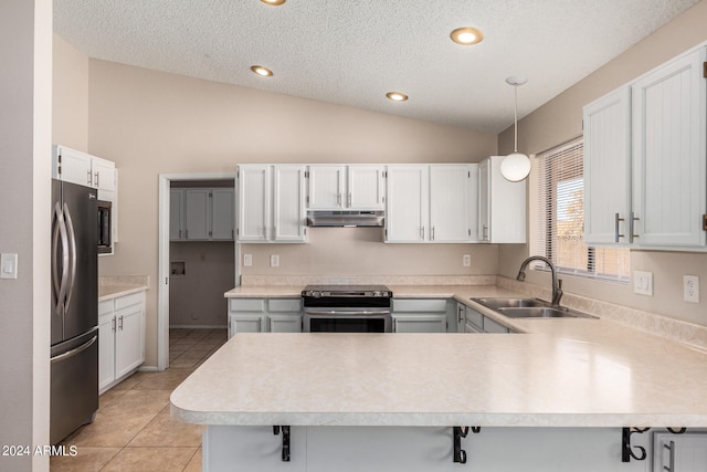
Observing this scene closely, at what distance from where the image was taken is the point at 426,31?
7.73 feet

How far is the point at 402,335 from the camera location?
6.50ft

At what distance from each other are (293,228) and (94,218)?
159 centimetres

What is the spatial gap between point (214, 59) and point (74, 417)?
297cm

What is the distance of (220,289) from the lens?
6.12 metres

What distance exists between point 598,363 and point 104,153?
179 inches

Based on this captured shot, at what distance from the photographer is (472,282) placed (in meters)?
4.15

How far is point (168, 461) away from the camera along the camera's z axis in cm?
247

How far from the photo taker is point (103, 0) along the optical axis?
110 inches

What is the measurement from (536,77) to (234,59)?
2.41 meters

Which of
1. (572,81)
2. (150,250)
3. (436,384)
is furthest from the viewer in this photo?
(150,250)

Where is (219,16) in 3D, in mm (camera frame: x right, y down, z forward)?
(-905, -1482, 2678)

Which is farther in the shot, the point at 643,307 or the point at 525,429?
the point at 643,307

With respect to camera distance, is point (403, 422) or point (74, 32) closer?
point (403, 422)

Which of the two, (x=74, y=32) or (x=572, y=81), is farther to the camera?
(x=74, y=32)

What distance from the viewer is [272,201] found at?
12.4 ft

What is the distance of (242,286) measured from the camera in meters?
4.04

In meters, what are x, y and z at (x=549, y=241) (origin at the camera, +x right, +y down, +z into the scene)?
(1.63, 0.05, 3.29)

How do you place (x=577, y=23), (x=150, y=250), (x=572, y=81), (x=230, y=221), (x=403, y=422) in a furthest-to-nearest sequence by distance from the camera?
(x=230, y=221) → (x=150, y=250) → (x=572, y=81) → (x=577, y=23) → (x=403, y=422)

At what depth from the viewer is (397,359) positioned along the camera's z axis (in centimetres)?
157

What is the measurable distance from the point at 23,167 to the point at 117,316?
1.86 meters

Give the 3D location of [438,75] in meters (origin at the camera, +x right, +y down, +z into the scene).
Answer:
(0.63, -1.19, 2.96)

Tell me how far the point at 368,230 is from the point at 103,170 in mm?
2631
